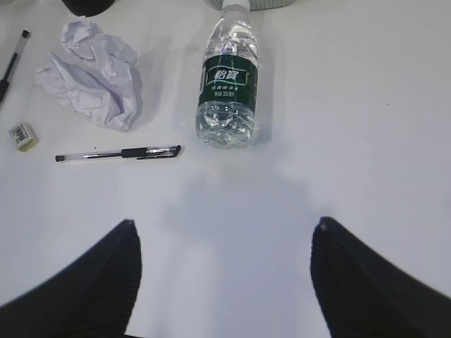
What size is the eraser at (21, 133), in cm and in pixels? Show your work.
Actual size ~ 3.6 cm
Edges: (17, 124), (30, 149)
Size in pixels = sqrt((30 - 17)**2 + (149 - 124)**2) = 28 px
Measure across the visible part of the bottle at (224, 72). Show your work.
Actual size ~ 6.0 cm
Edges: (201, 72), (258, 74)
Size in pixels = sqrt((258 - 201)**2 + (74 - 72)**2) = 57 px
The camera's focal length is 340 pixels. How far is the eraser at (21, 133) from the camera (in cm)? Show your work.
Depth = focal length * actual size / size in pixels = 340 * 3.6 / 28 = 43.7 cm
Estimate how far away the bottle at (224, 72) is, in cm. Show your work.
Depth = focal length * actual size / size in pixels = 340 * 6.0 / 57 = 35.8 cm
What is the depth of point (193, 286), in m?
0.34
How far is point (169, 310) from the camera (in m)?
0.33
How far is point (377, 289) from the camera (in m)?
0.08
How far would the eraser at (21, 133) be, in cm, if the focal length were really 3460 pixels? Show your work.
Depth = focal length * actual size / size in pixels = 3460 * 3.6 / 28 = 444.9 cm
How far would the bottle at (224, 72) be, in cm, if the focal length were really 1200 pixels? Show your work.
Depth = focal length * actual size / size in pixels = 1200 * 6.0 / 57 = 126.3 cm
